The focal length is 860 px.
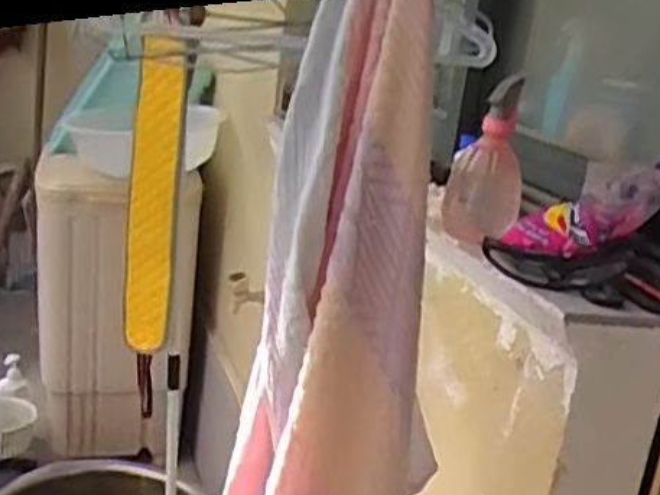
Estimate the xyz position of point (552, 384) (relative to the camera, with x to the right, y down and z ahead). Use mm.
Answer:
(223, 137, 859)

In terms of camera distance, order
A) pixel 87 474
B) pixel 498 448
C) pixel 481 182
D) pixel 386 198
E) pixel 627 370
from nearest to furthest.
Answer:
pixel 386 198 < pixel 627 370 < pixel 498 448 < pixel 481 182 < pixel 87 474

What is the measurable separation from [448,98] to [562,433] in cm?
62.9

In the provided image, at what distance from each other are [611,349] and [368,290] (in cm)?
28.9

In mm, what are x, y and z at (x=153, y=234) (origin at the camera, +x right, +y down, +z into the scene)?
(-274, -20, 1346)

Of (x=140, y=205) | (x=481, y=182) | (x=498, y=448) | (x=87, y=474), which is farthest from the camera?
(x=87, y=474)

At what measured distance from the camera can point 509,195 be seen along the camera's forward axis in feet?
3.486

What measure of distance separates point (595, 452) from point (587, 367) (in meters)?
0.105

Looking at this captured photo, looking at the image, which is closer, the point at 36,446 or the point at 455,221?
the point at 455,221

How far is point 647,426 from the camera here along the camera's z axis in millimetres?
848

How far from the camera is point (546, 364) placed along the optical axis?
0.864 meters

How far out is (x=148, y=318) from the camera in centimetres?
143.0

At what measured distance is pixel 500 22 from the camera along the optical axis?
52.51 inches

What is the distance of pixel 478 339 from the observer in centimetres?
102.1

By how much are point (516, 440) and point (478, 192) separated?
304mm

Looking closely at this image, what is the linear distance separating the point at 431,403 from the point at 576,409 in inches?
10.90

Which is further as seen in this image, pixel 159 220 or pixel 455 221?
pixel 159 220

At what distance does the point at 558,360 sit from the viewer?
33.37 inches

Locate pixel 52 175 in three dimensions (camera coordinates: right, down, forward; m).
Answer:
(-0.588, -0.153, 1.840)

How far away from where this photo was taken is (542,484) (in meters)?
0.862

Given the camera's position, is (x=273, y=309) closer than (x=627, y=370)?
Yes

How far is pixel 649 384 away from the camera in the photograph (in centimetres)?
83.2

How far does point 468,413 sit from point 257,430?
37.8cm
